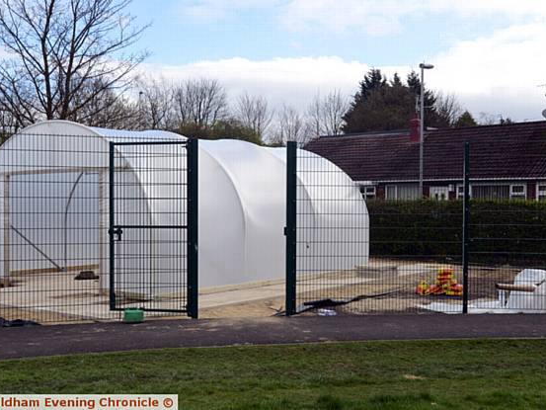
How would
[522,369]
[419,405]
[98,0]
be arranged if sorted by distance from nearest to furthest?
[419,405], [522,369], [98,0]

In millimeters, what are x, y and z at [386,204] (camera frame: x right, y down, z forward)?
(2817, -24, 18258)

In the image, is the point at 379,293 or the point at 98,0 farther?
the point at 98,0

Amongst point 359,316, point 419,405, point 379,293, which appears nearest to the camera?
point 419,405

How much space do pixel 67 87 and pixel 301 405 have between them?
2116cm

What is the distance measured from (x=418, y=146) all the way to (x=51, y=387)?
28958 mm

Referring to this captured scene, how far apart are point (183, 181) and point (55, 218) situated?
571cm

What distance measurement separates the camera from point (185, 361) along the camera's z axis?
306 inches

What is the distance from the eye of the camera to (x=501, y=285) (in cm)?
1206

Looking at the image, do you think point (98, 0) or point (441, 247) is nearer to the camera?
point (441, 247)

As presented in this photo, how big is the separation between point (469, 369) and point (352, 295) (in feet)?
20.4

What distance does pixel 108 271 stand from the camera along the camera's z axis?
14264 millimetres

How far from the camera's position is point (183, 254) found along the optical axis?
1336 cm

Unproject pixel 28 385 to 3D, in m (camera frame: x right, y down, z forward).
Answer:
(-2.19, 1.62, 6.65)

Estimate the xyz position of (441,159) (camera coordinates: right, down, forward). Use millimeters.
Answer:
(7306, -1965, 31793)

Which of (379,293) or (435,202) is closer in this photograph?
(379,293)

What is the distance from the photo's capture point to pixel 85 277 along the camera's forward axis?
16543 mm

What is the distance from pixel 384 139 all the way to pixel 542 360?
2834 cm

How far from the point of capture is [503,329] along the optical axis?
9.55 meters

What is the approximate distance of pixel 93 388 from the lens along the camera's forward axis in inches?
256

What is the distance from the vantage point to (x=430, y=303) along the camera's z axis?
41.4ft

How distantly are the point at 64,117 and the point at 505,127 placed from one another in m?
18.8

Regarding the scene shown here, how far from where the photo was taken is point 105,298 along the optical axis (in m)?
13.6
